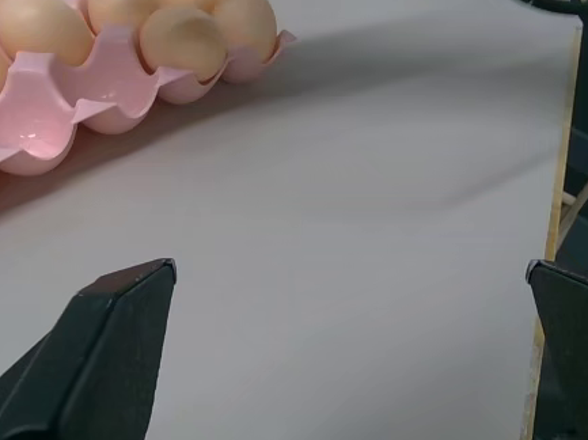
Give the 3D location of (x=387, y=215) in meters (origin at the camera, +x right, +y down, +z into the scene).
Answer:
(0.045, -0.002, 0.260)

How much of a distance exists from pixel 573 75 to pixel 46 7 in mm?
349

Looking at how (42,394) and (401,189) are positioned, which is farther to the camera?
(401,189)

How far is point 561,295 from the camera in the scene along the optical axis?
92 mm

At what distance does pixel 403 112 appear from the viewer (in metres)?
0.32

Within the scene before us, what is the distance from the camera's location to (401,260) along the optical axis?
24.0 centimetres

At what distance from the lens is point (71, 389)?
61mm

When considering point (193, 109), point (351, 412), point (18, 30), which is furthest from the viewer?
point (193, 109)

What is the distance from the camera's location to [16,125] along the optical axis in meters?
0.24

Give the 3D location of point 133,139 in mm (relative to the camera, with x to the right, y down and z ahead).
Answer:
(-82, -41, 277)

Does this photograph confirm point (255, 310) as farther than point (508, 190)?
No

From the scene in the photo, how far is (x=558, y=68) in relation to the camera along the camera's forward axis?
39.6 centimetres

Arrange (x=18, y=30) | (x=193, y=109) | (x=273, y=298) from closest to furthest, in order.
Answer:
(x=273, y=298), (x=18, y=30), (x=193, y=109)

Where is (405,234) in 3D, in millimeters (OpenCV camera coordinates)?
(52, 7, 252)

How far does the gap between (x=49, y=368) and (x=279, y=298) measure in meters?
0.15

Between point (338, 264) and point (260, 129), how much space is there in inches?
3.89

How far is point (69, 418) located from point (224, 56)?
0.807ft

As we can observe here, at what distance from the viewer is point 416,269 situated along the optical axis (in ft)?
0.78

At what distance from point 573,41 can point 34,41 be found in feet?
1.30

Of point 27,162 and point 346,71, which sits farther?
point 346,71

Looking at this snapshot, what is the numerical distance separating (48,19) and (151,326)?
0.742ft

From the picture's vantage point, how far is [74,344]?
0.07 metres

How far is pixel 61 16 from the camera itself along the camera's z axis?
26.4cm
